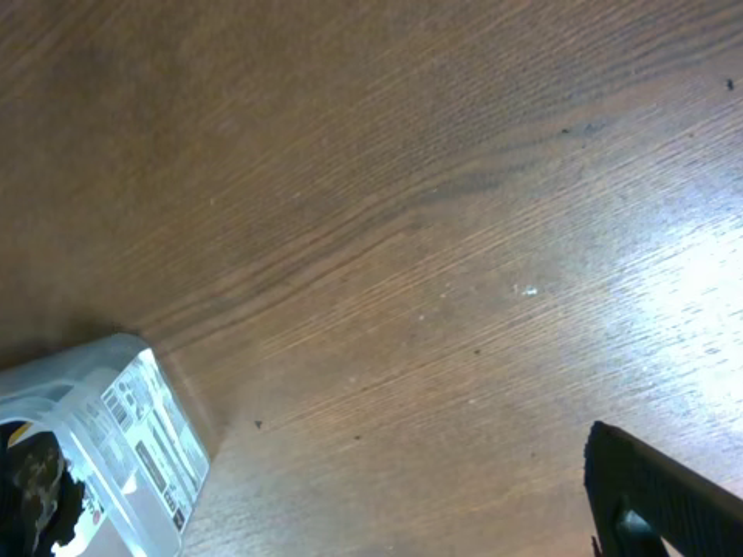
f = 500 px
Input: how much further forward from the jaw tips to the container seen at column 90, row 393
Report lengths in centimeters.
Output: 12.1
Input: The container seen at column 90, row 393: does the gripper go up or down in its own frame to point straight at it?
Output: down
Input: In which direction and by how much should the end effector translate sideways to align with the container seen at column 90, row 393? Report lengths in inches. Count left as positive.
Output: 4.1
